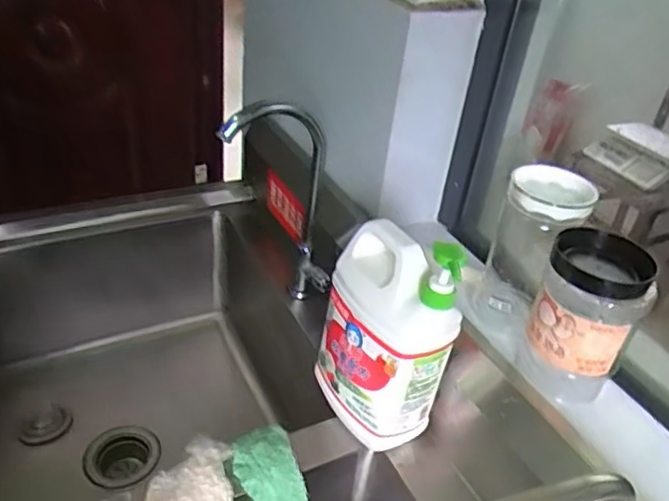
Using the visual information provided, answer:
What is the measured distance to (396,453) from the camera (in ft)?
2.24

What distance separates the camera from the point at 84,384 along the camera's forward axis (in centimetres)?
100.6

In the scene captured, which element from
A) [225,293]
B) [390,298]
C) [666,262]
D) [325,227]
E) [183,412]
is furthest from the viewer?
[666,262]

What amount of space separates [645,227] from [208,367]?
1918mm

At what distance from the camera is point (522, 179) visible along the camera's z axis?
64.4 cm

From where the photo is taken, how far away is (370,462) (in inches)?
28.11

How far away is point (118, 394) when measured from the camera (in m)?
1.01

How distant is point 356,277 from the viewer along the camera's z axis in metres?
0.64

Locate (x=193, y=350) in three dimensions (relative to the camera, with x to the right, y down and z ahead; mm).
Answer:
(-257, 182, 1091)

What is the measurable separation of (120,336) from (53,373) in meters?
0.13

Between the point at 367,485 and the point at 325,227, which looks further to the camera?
the point at 325,227

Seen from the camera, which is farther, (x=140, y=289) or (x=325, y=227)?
(x=140, y=289)

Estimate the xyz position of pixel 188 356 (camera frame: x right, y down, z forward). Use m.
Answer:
(-0.263, 0.190, 1.079)

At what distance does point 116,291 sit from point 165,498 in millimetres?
567

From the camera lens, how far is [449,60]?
0.75 m

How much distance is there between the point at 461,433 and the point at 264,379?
0.59 meters

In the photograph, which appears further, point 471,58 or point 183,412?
point 183,412

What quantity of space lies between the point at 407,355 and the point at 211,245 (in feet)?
1.88

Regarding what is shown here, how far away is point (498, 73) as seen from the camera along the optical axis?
2.504 feet

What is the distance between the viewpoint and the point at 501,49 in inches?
29.71

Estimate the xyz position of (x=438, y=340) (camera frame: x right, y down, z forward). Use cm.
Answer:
(10.3, 8.9, 59.7)

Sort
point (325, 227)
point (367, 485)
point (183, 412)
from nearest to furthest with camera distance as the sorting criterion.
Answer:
point (367, 485) < point (325, 227) < point (183, 412)

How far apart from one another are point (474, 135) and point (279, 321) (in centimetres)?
55.7
